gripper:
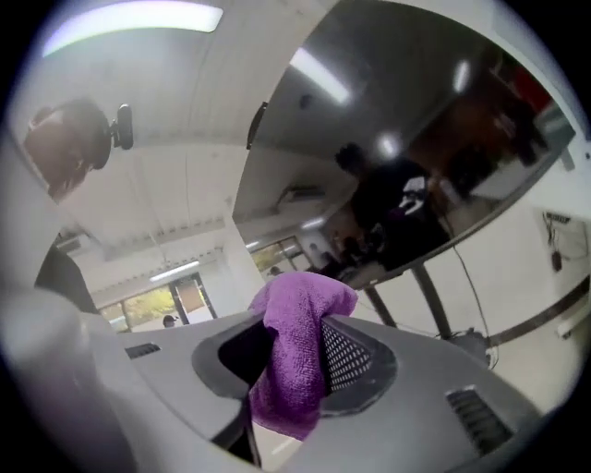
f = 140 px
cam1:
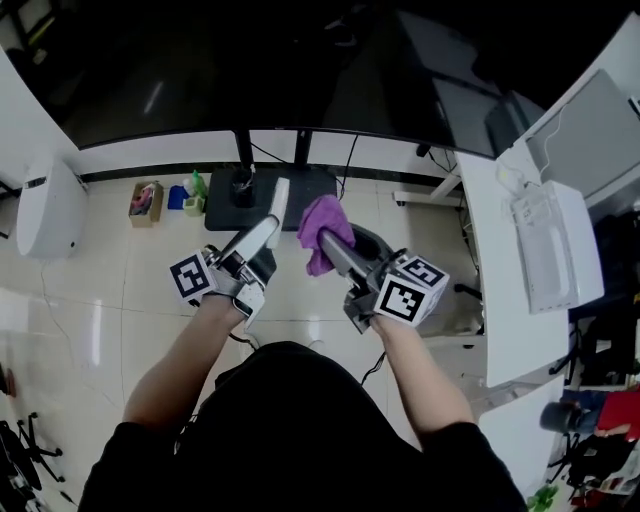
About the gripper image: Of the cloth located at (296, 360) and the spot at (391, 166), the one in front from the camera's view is the cloth located at (296, 360).
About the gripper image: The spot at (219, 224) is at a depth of 2680 mm.
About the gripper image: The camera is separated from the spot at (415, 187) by 216 mm.
